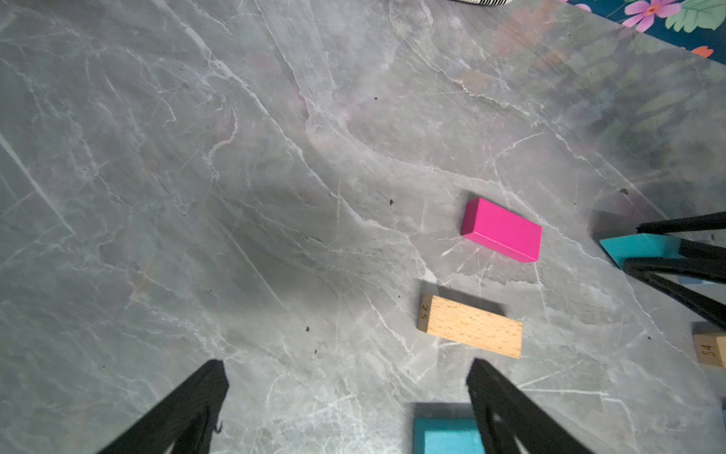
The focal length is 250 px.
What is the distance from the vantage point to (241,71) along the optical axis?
19.1 cm

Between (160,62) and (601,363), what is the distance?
40.6 cm

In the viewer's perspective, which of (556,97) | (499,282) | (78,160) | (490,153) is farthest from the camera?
(556,97)

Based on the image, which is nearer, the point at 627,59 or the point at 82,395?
the point at 82,395

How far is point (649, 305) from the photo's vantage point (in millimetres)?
235

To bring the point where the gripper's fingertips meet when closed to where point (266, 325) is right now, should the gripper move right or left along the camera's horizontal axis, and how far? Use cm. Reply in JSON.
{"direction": "left", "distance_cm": 5.5}

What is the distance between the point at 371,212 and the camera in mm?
191

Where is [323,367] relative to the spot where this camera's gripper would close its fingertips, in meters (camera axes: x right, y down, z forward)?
(-0.020, 0.034, 0.069)

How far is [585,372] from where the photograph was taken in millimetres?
206

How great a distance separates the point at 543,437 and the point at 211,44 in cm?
26.5

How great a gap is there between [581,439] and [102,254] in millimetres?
354

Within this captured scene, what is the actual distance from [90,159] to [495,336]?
0.29 metres

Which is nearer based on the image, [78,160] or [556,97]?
[78,160]

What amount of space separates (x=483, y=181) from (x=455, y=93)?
0.265 feet

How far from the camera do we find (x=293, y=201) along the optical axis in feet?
0.59

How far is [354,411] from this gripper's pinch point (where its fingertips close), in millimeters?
91

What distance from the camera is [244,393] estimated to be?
0.497 feet

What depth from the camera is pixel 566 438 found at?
0.198 ft

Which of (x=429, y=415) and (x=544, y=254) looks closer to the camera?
(x=429, y=415)

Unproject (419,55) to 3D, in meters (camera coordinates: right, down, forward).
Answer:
(0.060, -0.147, 0.231)

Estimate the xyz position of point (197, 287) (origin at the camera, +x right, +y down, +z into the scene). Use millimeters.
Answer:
(-96, 34, 157)

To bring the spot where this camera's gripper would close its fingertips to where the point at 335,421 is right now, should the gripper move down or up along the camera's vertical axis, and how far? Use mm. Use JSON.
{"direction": "down", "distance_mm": 64}

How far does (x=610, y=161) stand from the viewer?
0.855 ft

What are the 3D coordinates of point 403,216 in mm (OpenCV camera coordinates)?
(38, -8, 197)

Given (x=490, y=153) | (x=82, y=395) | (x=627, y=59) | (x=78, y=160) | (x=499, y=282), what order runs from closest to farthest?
(x=82, y=395) → (x=78, y=160) → (x=499, y=282) → (x=490, y=153) → (x=627, y=59)

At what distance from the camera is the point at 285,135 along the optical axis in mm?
188

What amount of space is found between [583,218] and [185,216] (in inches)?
13.04
